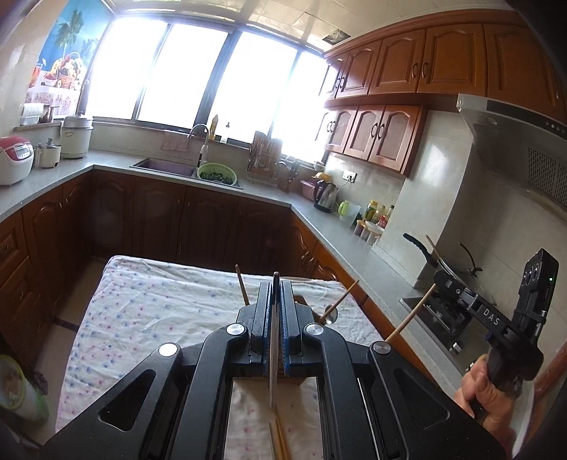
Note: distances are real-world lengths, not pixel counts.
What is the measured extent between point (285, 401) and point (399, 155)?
1187 millimetres

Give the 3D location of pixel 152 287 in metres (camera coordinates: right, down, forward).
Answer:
(-0.301, 0.137, 0.478)

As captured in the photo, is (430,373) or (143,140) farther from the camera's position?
(143,140)

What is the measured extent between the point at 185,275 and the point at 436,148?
120.5 cm

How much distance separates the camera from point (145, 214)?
1.281m

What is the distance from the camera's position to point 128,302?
404 millimetres

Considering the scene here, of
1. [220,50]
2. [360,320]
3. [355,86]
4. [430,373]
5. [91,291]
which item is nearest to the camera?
[430,373]

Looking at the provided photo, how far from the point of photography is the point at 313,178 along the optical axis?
1.858 meters

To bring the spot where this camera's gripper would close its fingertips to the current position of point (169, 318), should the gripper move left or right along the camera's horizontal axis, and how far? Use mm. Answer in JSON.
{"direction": "left", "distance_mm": 226}

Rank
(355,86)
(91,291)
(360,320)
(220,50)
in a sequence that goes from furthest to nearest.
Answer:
(220,50) → (355,86) → (91,291) → (360,320)

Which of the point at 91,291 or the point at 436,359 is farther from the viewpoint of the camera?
the point at 91,291

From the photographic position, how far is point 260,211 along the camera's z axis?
1481 mm

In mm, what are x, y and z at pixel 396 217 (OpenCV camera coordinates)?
(656, -78, 1031)

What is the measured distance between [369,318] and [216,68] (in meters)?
2.205

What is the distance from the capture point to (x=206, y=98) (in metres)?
1.668

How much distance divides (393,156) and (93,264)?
2.150 metres

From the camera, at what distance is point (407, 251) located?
93.0 cm

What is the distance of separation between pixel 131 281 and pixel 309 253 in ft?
3.047

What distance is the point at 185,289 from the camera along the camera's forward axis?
519 millimetres

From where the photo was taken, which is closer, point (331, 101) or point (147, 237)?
point (147, 237)

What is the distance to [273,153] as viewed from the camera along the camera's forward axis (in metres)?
1.740

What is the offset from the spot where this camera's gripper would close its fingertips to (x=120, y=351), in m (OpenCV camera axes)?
(-0.284, 0.188, 0.157)

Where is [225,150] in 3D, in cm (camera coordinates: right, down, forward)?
(-40.1, -69.2, 174.0)

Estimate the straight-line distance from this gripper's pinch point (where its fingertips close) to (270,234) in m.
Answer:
1.441

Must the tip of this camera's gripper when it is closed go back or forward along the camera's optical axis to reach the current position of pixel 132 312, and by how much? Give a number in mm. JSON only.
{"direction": "forward", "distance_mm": 251}

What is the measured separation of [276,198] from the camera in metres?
1.520

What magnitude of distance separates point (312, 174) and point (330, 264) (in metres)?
1.251
